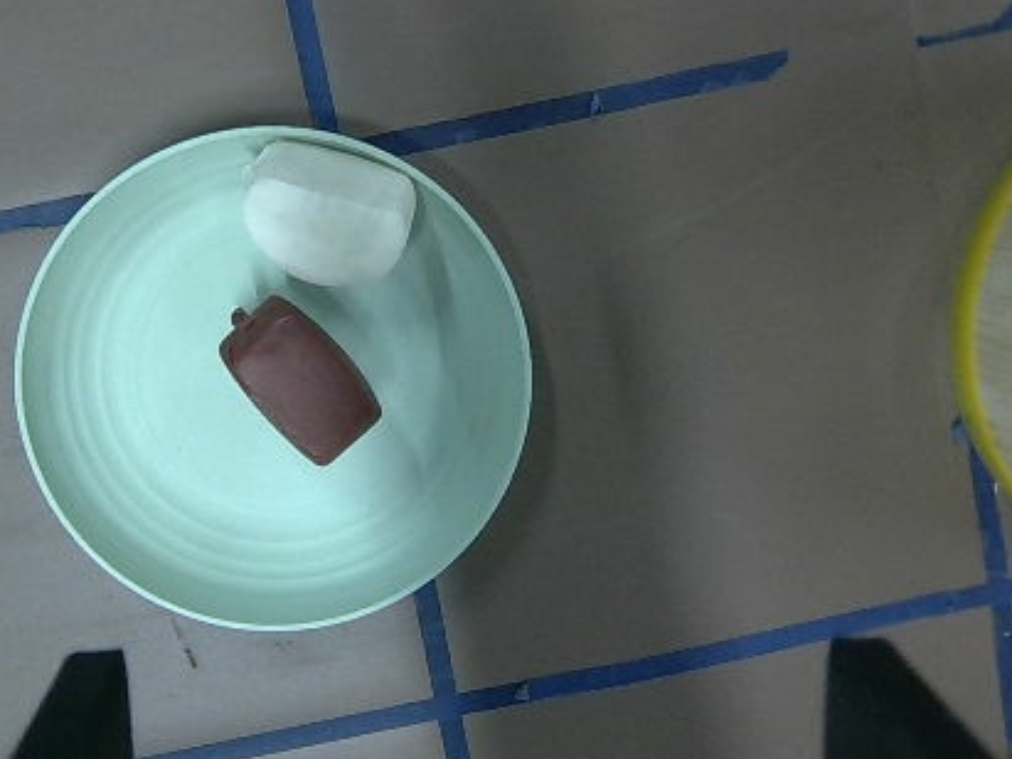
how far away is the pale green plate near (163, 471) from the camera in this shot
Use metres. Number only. 0.467
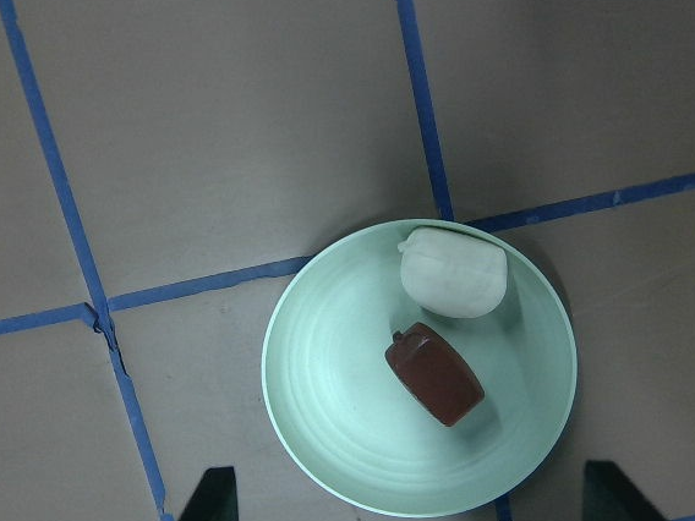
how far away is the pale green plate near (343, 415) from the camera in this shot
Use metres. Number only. 0.388
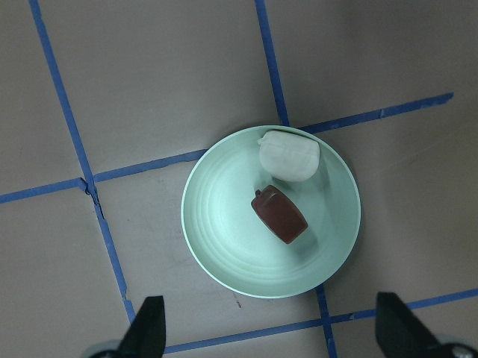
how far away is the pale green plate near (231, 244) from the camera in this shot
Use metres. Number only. 0.416
